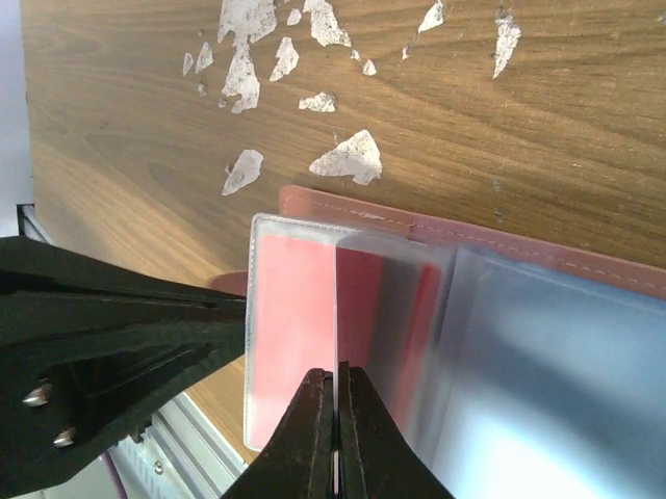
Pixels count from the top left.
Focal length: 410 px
- camera depth of pixel (114, 31) (centimeters): 27.1
- estimated 3D distance, pixel (194, 138) to pixel (531, 26) (centimeters): 16.9
- pixel (531, 26) observed depth (centimeters): 9.9
- Euclidean distance pixel (352, 289) to pixel (458, 305) (centimeters): 3.2
- est. distance pixel (114, 31) to pixel (114, 316) (centimeters): 24.5
- pixel (458, 305) camera distance (centimeters): 11.4
- depth at pixel (114, 316) (centimeters): 11.3
